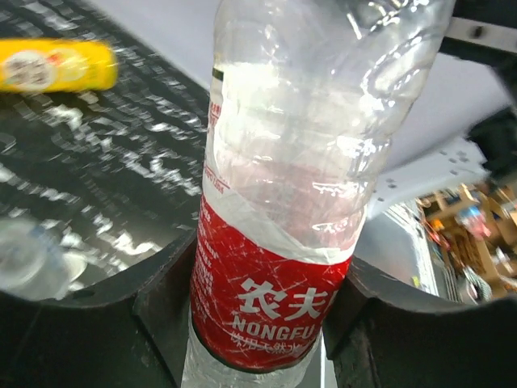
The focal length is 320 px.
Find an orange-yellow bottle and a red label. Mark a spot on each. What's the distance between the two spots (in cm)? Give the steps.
Orange-yellow bottle: pixel (35, 65), depth ≈ 38.8 cm
Red label: pixel (261, 303), depth ≈ 8.7 cm
Gap in the image plane ≈ 34.1 cm
Depth gap = 38.8 − 8.7 = 30.1 cm
Straight-line distance = √(gap in the image plane² + depth gap²) = √(34.1² + 30.1²) = 45.5 cm
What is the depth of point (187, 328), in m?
0.12
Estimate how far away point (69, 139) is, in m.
0.42
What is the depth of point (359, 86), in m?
0.07
